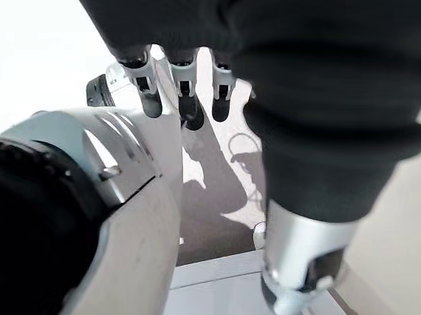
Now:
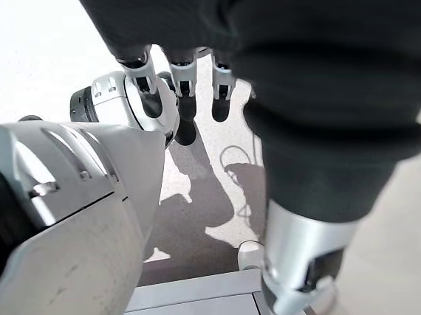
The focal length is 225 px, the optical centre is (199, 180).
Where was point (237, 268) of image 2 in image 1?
[253, 248]
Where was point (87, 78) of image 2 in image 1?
[95, 71]
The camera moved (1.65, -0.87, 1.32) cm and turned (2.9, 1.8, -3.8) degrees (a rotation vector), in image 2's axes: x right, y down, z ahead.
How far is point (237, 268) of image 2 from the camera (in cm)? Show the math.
In image 1: (253, 248)
Lens distortion: small
With the camera's turn undone = (253, 248) rotated by (-2.9, -1.8, 3.8) degrees = (241, 263)
Shift in y = 263 - 268 = -5 px, too small to triangulate
Depth ≈ 77.0 cm
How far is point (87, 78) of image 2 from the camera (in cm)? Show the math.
In image 1: (95, 71)
Lens distortion: small
With the camera's turn undone = (95, 71) rotated by (-2.9, -1.8, 3.8) degrees = (96, 77)
Shift in x = 96 - 87 = 9 px, too small to triangulate
Depth ≈ 59.8 cm
